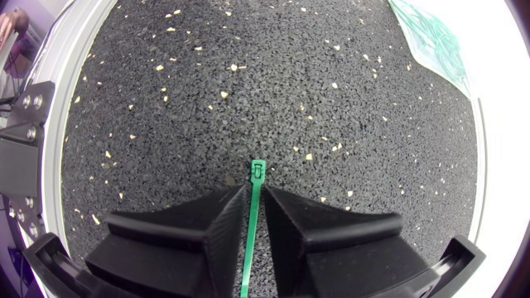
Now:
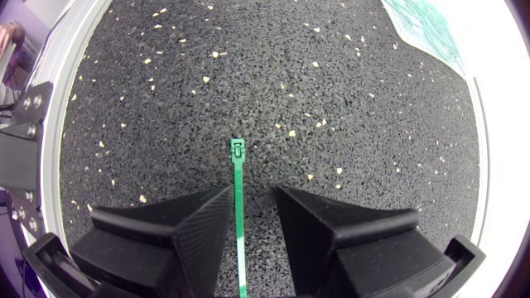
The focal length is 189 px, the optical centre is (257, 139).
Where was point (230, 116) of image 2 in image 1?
[249, 136]
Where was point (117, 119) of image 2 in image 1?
[125, 129]
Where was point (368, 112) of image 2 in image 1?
[380, 137]
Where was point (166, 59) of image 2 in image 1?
[181, 67]
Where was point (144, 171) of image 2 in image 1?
[155, 187]
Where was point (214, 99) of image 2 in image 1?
[233, 117]
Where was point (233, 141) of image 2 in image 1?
[253, 161]
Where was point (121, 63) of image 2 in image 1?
[130, 67]
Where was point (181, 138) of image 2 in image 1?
[197, 156]
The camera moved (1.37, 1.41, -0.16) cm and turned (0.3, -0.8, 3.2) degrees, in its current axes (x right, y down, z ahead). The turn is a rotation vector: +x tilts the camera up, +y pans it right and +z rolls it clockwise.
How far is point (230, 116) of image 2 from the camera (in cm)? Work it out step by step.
Same point in image 1: (249, 136)
Lens distortion: small
With the camera's turn undone = (249, 136) rotated by (-0.3, 0.8, -3.2) degrees = (252, 137)
Parallax in x = 252 - 230 = 22 px
Pixels from centre = 252 - 257 = -5 px
Depth = (focal length × move right - pixels from centre × move ahead) / parallax = (189 × 1.37 - (-5) × (-0.16)) / 22 = (258.93 - 0.8) / 22 = 258.13 / 22 = 11.7 cm
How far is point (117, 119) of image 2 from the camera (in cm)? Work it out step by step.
Same point in image 1: (125, 129)
Lens distortion: too large to triangulate
Depth ≈ 11.5 cm
